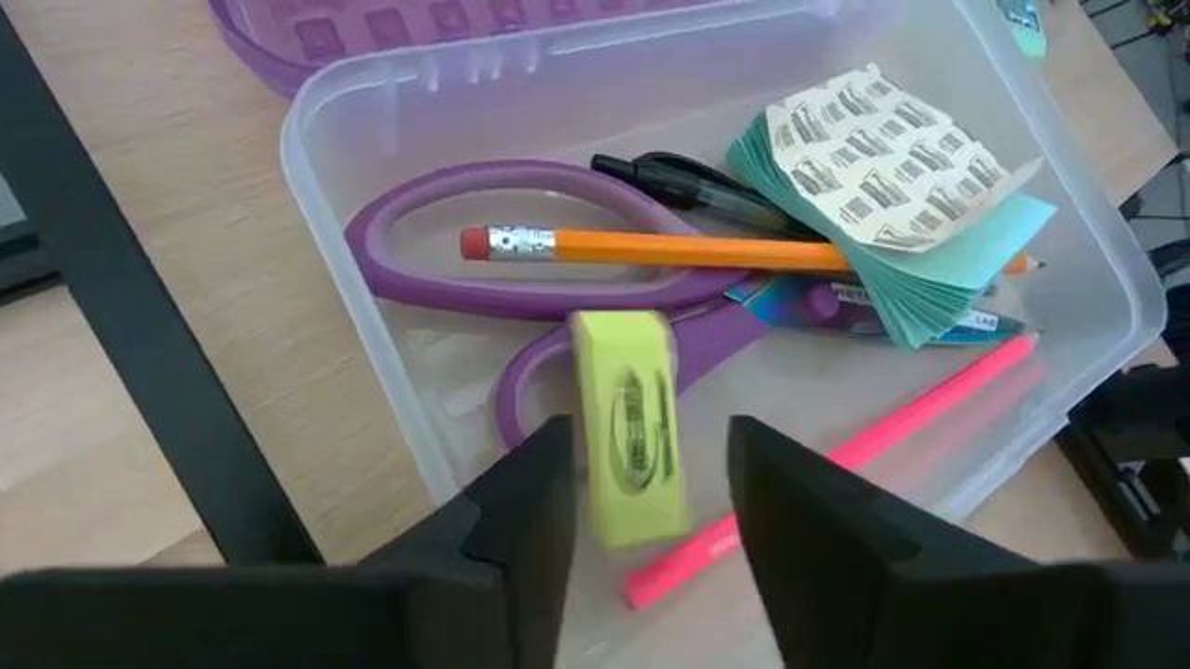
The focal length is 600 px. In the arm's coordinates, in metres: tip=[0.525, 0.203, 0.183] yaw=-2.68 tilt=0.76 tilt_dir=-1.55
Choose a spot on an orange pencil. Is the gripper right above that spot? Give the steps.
Orange pencil: pixel (506, 244)
Spot straight below the gripper: (623, 455)
Error right in the image ≈ -0.027 m
Error up in the image ≈ 0.042 m
Image right, in the arm's axes = (cos(yaw), sin(yaw)) = (cos(-2.68), sin(-2.68)) = (-0.895, -0.445)
Image up, in the arm's axes = (-sin(yaw), cos(yaw)) = (0.445, -0.895)
Move = error right × image right + error up × image up = -0.027 × (-0.895, -0.445) + 0.042 × (0.445, -0.895) = (0.043, -0.026) m
Goal = tip + move = (0.525, 0.203) + (0.043, -0.026) = (0.568, 0.177) m
Distance to move = √(0.043² + (-0.026)²) = 0.050 m
Lined up (within 0.02 m)? 0.050 ≥ 0.02, so no
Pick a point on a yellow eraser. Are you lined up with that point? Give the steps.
Yellow eraser: pixel (621, 337)
Spot straight below the gripper: (623, 455)
Error right in the image ≈ -0.001 m
Error up in the image ≈ 0.024 m
Image right, in the arm's axes = (cos(yaw), sin(yaw)) = (cos(-2.68), sin(-2.68)) = (-0.895, -0.445)
Image up, in the arm's axes = (-sin(yaw), cos(yaw)) = (0.445, -0.895)
Move = error right × image right + error up × image up = -0.001 × (-0.895, -0.445) + 0.024 × (0.445, -0.895) = (0.012, -0.021) m
Goal = tip + move = (0.525, 0.203) + (0.012, -0.021) = (0.537, 0.182) m
Distance to move = √(0.012² + (-0.021)²) = 0.024 m
Lined up (within 0.02 m)? 0.024 ≥ 0.02, so no
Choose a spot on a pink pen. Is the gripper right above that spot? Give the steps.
Pink pen: pixel (713, 545)
Spot straight below the gripper: (623, 455)
Error right in the image ≈ 0.026 m
Error up in the image ≈ -0.017 m
Image right, in the arm's axes = (cos(yaw), sin(yaw)) = (cos(-2.68), sin(-2.68)) = (-0.895, -0.445)
Image up, in the arm's axes = (-sin(yaw), cos(yaw)) = (0.445, -0.895)
Move = error right × image right + error up × image up = 0.026 × (-0.895, -0.445) + (-0.017) × (0.445, -0.895) = (-0.031, 0.004) m
Goal = tip + move = (0.525, 0.203) + (-0.031, 0.004) = (0.494, 0.207) m
Distance to move = √((-0.031)² + 0.004²) = 0.031 m
Lined up (within 0.02 m)? 0.031 ≥ 0.02, so no
